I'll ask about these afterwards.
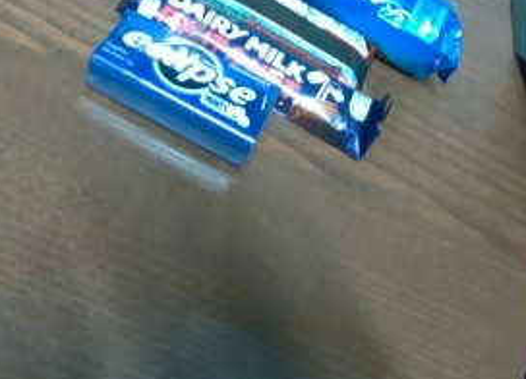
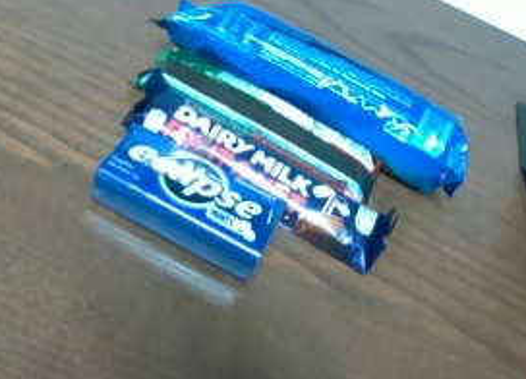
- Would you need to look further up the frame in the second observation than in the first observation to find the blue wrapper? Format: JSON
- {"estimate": "no"}
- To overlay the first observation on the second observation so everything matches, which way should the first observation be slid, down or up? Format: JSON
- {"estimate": "down"}
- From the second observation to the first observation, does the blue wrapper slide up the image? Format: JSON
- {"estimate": "yes"}
